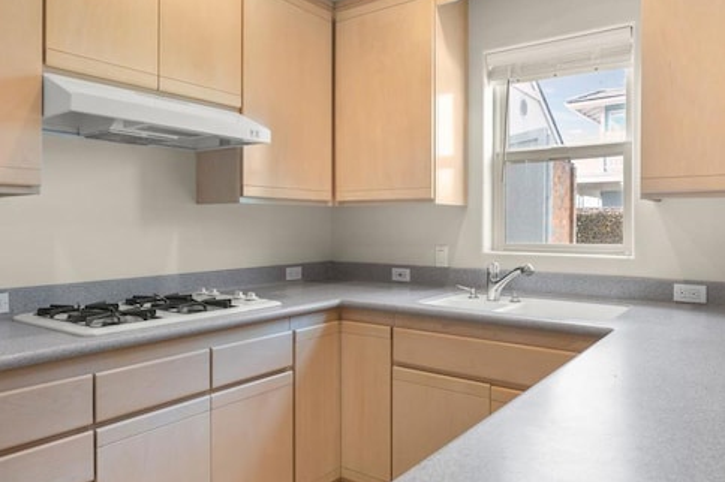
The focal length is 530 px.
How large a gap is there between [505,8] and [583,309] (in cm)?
159

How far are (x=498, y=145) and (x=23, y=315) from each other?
2.26 m

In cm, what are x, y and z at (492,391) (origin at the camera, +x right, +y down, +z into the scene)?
(50, 57, 199)

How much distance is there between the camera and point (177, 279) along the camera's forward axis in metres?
2.56

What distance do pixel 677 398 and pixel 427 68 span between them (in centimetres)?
196

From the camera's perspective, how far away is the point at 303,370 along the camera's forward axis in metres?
2.25

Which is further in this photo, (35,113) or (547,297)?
(547,297)

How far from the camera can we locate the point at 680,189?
1857mm

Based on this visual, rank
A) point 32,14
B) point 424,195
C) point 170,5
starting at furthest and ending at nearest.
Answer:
point 424,195
point 170,5
point 32,14

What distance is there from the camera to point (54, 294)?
213cm

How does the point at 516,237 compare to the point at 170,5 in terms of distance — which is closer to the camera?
the point at 170,5

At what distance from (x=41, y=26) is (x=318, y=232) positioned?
6.03 ft

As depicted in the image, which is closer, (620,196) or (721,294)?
(721,294)

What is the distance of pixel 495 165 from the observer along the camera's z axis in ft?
9.27

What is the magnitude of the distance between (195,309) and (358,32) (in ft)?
5.53

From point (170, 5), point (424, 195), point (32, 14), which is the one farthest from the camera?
point (424, 195)

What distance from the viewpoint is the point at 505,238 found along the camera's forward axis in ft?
9.15

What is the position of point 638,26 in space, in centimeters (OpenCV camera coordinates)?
(125, -97, 227)

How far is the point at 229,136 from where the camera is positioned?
2.17 meters

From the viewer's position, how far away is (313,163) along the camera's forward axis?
110 inches

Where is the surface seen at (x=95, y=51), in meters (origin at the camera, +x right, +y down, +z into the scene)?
(-0.94, -0.67, 1.91)

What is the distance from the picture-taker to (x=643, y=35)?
1.91m

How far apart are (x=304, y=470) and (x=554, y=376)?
1453 millimetres
